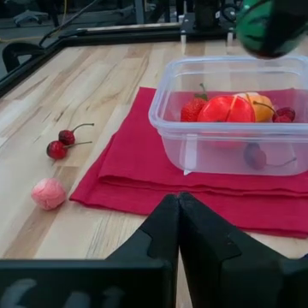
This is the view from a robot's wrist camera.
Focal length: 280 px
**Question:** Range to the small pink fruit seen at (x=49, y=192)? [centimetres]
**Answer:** 25.9 cm

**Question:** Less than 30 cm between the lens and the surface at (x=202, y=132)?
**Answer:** Yes

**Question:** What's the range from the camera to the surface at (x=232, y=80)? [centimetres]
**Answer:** 36.2 cm

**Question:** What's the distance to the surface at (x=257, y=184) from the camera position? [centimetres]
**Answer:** 26.2 cm

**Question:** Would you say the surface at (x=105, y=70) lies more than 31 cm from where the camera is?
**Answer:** Yes

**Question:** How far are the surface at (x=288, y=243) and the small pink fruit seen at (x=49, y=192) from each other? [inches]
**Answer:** 8.3 in

